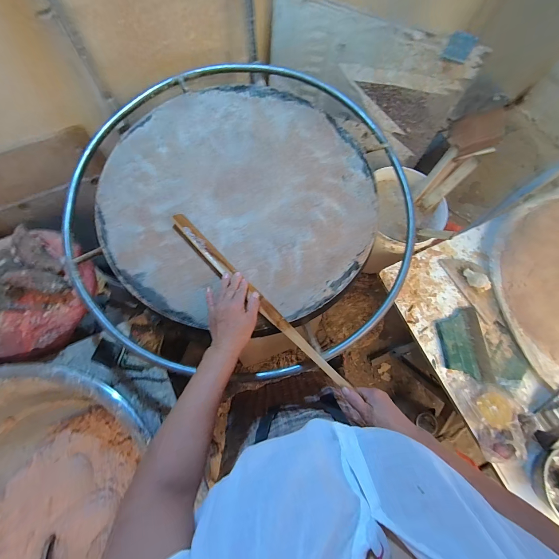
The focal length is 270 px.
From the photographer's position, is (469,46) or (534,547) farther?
(469,46)

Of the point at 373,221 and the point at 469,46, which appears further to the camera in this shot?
the point at 469,46

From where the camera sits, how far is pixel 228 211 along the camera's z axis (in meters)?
0.609

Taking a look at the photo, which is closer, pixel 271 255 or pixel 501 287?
pixel 271 255

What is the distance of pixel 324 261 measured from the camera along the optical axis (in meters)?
0.587

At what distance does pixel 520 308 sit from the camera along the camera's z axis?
2.431ft

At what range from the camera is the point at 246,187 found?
0.627m

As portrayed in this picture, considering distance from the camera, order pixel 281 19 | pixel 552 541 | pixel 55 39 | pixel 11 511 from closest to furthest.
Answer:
pixel 552 541 < pixel 11 511 < pixel 55 39 < pixel 281 19

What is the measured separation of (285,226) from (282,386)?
536 mm

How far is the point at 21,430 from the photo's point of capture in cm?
63.4

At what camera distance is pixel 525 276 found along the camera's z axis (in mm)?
763

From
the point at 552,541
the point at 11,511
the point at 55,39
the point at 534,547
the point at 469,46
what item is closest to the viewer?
the point at 534,547

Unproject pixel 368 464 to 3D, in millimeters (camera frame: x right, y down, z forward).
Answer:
(92, 191, 277)

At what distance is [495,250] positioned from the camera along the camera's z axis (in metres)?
0.804

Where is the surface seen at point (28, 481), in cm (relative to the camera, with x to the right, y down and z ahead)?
(-55.7, 44.9, 59.7)

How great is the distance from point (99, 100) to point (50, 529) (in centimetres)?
102.1

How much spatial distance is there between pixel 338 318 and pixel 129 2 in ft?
3.850

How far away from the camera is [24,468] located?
0.614m

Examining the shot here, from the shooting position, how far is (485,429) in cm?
62.7

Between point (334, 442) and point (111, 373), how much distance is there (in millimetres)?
634

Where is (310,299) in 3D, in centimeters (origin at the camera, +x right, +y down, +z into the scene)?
(6.5, 4.2, 56.3)

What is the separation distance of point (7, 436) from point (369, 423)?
0.816 meters

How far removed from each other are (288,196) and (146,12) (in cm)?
60.2
